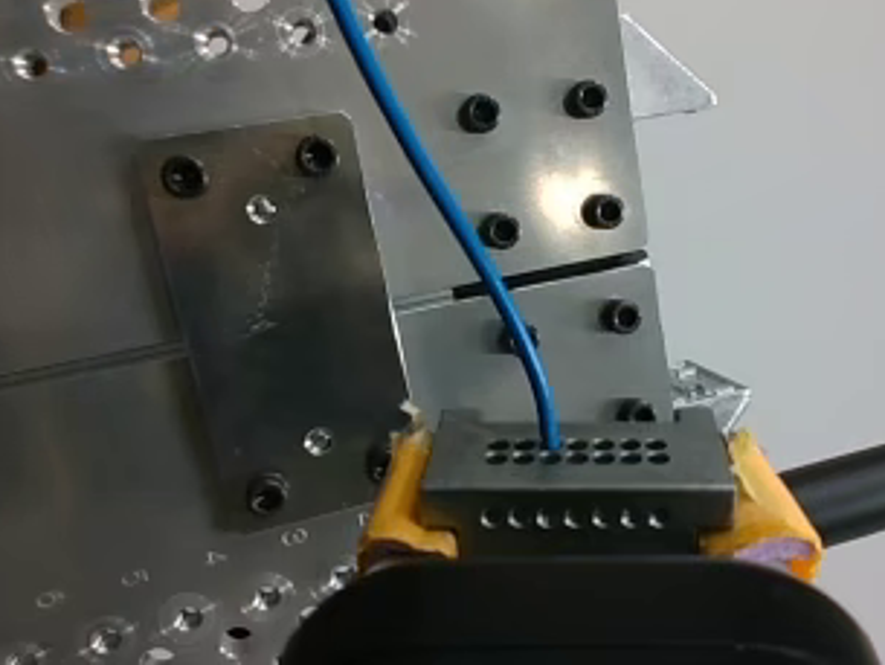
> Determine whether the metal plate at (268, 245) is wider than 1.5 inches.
yes
